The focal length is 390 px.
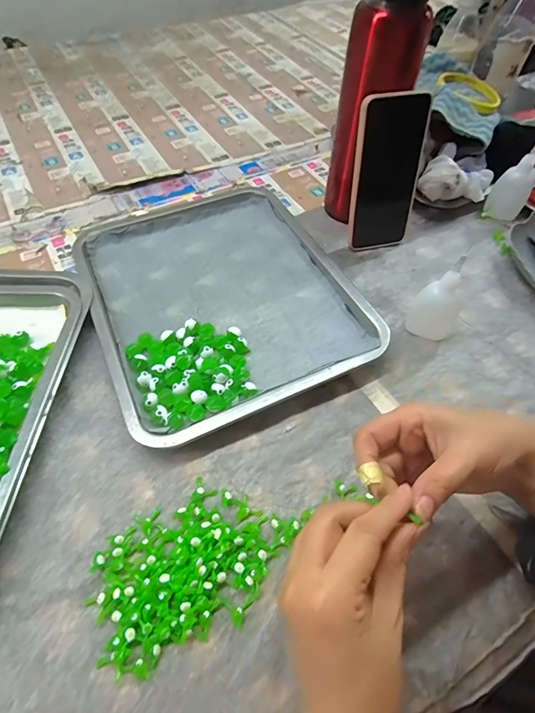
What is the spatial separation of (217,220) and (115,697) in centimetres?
47.2

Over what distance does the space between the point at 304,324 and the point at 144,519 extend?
23.8cm

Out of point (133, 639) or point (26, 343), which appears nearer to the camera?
point (133, 639)

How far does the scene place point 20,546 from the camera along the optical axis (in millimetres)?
293

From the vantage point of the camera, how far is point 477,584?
0.921 feet

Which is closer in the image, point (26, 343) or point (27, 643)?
point (27, 643)

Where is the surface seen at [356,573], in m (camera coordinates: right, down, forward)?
(0.043, 0.105, 0.190)

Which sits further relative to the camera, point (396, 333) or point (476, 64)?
point (476, 64)

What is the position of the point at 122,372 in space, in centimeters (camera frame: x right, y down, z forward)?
(-13.2, 1.5, 35.7)

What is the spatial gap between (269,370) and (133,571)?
0.200 m

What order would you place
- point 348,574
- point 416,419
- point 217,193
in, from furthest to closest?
1. point 217,193
2. point 416,419
3. point 348,574

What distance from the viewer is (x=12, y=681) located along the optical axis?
0.245 metres

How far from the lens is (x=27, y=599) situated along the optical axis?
271 mm

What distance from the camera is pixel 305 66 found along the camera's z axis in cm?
80.7

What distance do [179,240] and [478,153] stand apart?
15.86 inches

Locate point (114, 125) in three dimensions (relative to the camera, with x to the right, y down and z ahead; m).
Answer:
(-0.255, -0.385, 0.653)

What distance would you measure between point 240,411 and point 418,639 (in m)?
0.205

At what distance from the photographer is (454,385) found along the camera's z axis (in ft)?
1.248

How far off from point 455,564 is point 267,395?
0.631ft

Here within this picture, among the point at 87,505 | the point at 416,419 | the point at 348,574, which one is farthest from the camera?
the point at 87,505

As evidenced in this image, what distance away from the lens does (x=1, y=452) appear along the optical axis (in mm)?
305

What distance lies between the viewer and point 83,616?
266 mm

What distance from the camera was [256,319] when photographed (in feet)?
1.384
